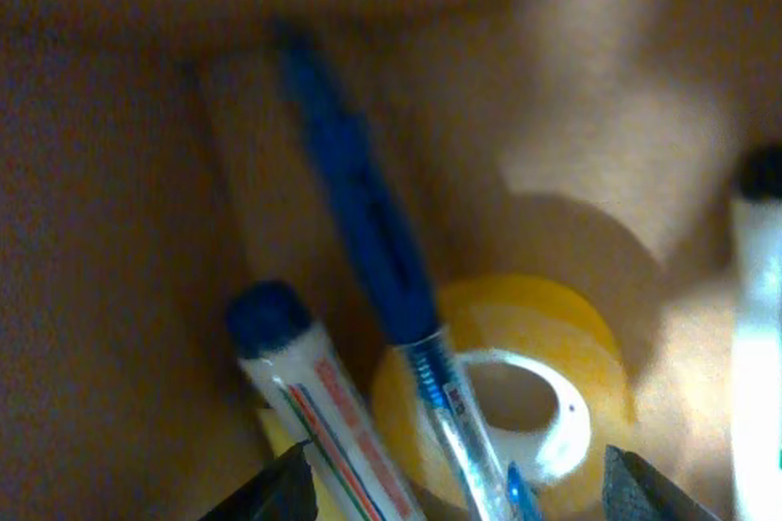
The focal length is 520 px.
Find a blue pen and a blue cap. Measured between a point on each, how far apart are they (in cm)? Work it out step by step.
Blue pen: pixel (366, 214), depth ≈ 9.8 cm
Blue cap: pixel (266, 313), depth ≈ 9.1 cm
Offset in the image plane ≈ 2.4 cm
Depth offset = 9.8 − 9.1 = 0.7 cm
Distance = √(offset in the image plane² + depth offset²) = √(2.4² + 0.7²) = 2.5 cm
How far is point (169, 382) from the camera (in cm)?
9.9
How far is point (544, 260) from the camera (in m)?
0.116
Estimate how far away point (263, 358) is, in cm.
9.0
